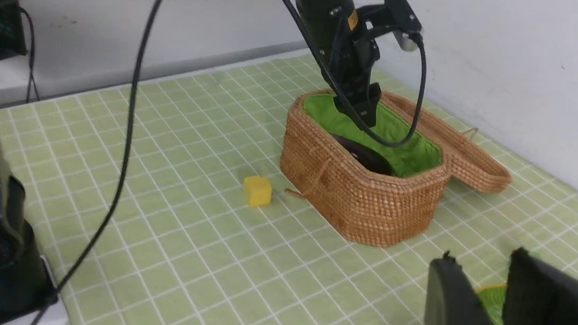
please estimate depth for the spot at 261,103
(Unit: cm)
101.1 centimeters from the camera.

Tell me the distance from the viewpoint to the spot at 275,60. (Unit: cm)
Close to 119.6 centimeters.

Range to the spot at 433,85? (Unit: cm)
Depth: 107.8 centimeters.

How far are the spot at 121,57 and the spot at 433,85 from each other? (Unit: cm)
About 70.1 centimeters, straight-line.

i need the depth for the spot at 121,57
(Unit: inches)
Estimated at 42.4 inches.

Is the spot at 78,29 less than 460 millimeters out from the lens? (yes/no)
no

